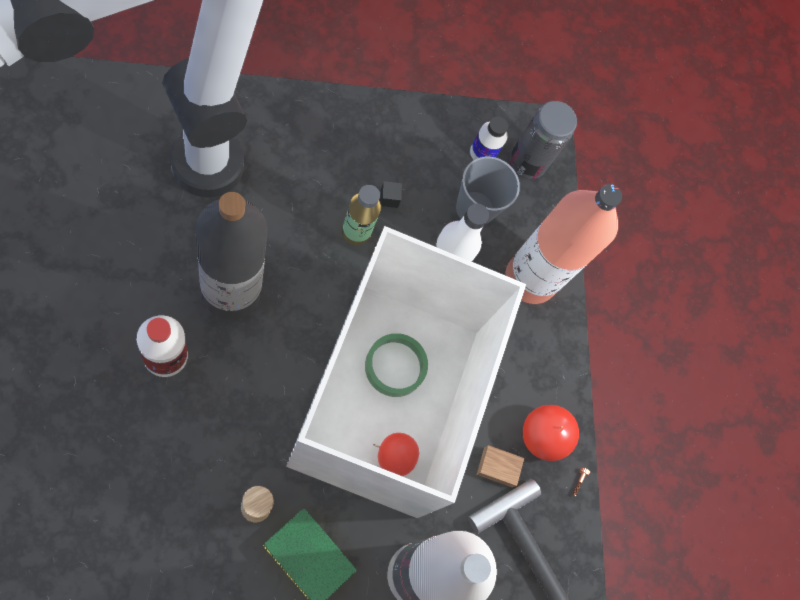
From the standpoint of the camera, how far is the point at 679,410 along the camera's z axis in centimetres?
222.3

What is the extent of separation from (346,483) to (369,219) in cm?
37.6

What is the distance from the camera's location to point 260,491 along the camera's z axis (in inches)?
45.37

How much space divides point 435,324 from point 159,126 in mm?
527

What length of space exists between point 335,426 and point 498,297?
0.985 ft

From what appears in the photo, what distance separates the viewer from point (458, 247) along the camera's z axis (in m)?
1.226

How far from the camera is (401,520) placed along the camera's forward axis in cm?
125.3

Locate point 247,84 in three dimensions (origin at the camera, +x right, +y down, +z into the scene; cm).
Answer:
(-24.5, -34.7, 142.5)

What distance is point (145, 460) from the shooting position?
3.985 feet

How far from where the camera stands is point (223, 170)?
1333mm

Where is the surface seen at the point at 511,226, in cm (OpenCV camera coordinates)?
(18.0, -11.9, 143.2)

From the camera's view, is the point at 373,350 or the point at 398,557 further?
the point at 373,350

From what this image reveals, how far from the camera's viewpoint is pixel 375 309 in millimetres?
1342

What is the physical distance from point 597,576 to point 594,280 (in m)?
1.132

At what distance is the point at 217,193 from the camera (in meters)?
1.342

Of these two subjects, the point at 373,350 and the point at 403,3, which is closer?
the point at 373,350

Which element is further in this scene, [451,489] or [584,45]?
[584,45]

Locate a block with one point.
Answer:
(390, 194)
